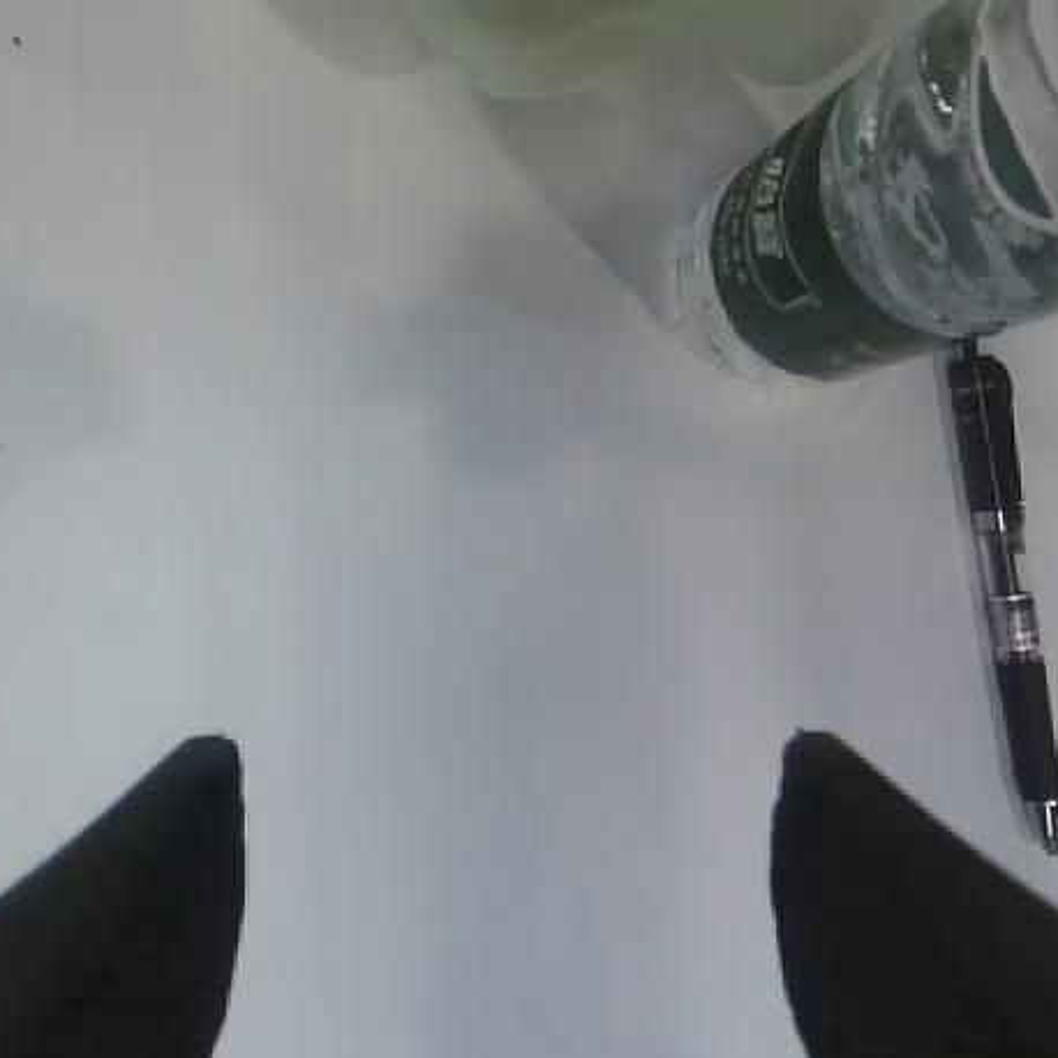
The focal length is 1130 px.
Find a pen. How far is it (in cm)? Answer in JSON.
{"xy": [980, 386], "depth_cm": 31.0}
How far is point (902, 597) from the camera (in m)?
0.312
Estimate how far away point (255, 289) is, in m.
0.279
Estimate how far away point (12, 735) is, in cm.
26.3
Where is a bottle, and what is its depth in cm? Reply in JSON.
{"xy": [1026, 151], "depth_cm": 17.0}
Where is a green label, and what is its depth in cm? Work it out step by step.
Position in the image: (784, 287)
Endpoints: (758, 157), (854, 367)
Apparent size = sqrt((854 - 758)^2 + (367 - 157)^2) = 231 px
Physical size: about 4.9 cm
Distance = focal length * physical size / apparent size = 1130 * 4.9 / 231 = 24.0 cm
